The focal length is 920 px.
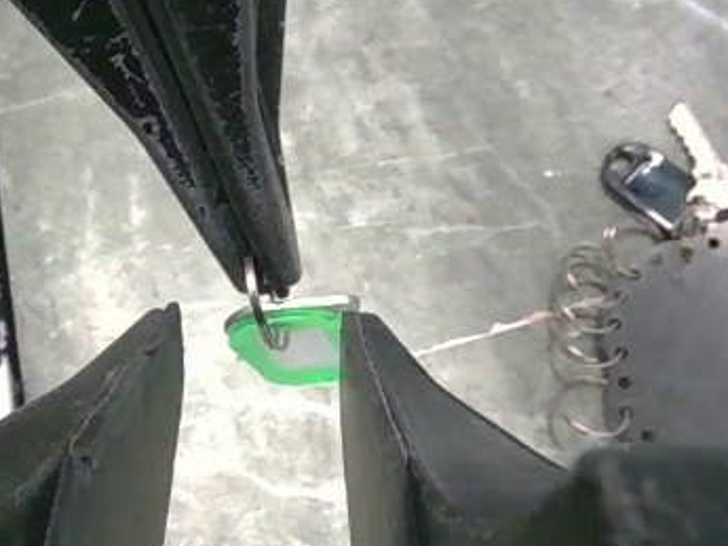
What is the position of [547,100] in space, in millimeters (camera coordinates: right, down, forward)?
(67, -64, 341)

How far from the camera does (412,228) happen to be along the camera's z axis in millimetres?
332

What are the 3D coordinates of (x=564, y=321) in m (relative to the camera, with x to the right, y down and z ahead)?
(0.067, 0.016, 0.316)

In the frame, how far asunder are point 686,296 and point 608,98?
0.079 m

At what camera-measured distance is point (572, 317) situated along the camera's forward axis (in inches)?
12.44

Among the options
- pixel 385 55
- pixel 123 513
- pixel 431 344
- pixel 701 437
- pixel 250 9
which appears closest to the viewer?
pixel 123 513

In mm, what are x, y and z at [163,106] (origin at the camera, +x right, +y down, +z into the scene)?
(-29, -24, 130)

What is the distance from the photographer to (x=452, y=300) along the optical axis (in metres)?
0.323

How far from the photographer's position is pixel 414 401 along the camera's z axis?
0.337 feet

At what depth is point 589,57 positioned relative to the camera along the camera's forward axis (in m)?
0.345

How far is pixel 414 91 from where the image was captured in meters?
0.348

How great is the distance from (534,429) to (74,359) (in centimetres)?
16.4

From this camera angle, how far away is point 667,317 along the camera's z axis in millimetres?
310

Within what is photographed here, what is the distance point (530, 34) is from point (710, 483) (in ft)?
1.097

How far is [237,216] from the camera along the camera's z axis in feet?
0.485

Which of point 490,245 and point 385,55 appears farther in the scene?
point 385,55

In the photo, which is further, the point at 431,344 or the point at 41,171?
the point at 41,171

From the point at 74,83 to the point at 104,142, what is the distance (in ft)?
0.105

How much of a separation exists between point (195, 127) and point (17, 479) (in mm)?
69

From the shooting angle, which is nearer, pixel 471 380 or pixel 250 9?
pixel 250 9

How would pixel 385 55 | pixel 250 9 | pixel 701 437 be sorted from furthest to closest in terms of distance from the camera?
pixel 385 55, pixel 701 437, pixel 250 9

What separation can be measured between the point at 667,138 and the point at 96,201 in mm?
214

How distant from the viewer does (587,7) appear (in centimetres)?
35.1
